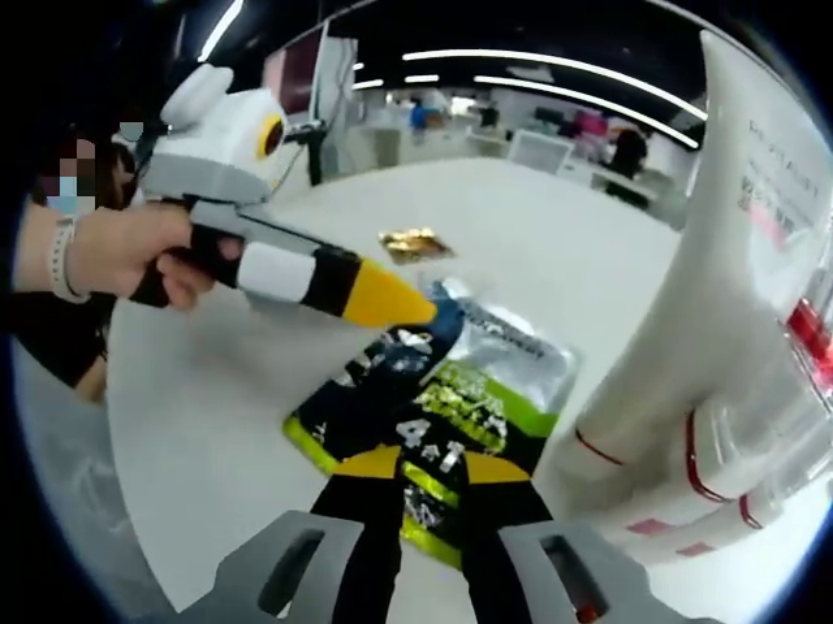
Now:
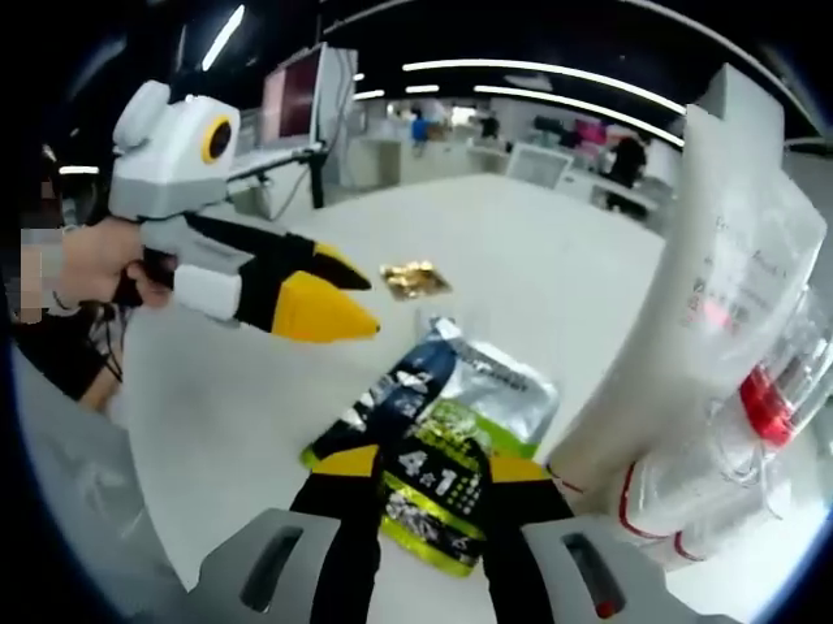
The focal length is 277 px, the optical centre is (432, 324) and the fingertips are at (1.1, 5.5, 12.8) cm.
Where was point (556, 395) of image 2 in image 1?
[575, 364]
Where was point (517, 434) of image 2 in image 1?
[534, 403]
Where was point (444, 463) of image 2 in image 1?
[450, 433]
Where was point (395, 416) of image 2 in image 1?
[394, 379]
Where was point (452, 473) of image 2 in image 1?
[459, 446]
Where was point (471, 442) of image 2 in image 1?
[482, 410]
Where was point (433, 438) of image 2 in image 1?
[437, 404]
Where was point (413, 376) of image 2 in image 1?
[415, 335]
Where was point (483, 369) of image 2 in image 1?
[494, 331]
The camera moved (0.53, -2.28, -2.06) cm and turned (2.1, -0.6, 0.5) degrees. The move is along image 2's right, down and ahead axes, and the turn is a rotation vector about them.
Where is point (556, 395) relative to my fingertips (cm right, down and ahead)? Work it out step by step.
In image 1: (575, 364)
Lens distortion: too large to triangulate
Depth by eye ≈ 19.2 cm
Right of the camera ≈ 9.4 cm
Down from the camera ≈ 5.5 cm
Offset = (right, down, depth) − fingertips = (9.4, 5.5, 19.2) − (1.1, 5.5, 12.8) = (8.3, 0.0, 6.4) cm
If I closed now, would that point be between the fingertips? no
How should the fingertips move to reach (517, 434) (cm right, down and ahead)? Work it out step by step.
In image 1: (534, 403)
Lens distortion: small
Corrected for the turn = (534, 403) rotated by (-2.1, 0.6, -0.5) degrees = (539, 414)
Shift in x = 539 − 517 = 22 px
Pixels from centre = 539 − 432 = 107 px
Depth = (focal length × move right − pixels from centre × move ahead) / shift = (277 × 0.53 − 107 × (-2.06)) / 22 = (146.81 − (-220.42)) / 22 = 367.23 / 22 = 16.7 cm
Right of the camera ≈ 5.6 cm
Down from the camera ≈ 7.3 cm
Offset = (right, down, depth) − fingertips = (5.6, 7.3, 16.7) − (1.1, 5.5, 12.8) = (4.5, 1.8, 3.9) cm
If I closed now, would that point be between the fingertips? no
